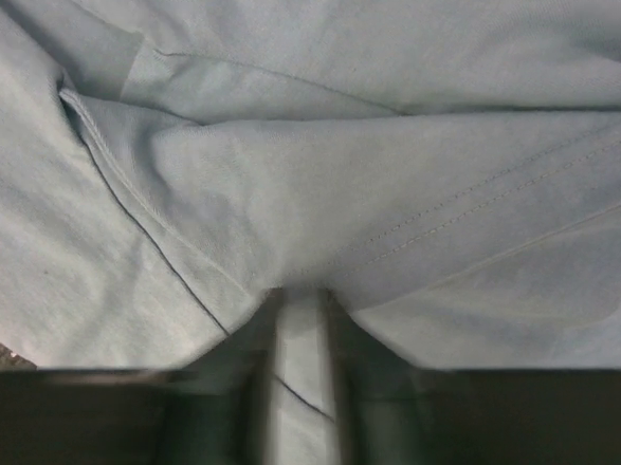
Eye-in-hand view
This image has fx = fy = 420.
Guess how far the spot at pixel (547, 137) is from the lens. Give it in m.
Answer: 0.136 m
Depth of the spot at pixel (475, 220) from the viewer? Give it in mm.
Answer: 141 mm
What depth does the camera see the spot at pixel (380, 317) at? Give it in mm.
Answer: 166 mm
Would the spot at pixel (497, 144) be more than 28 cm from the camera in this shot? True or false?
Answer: false
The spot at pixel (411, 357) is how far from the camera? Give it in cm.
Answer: 17.3 cm
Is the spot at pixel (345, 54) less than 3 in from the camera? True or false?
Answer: false
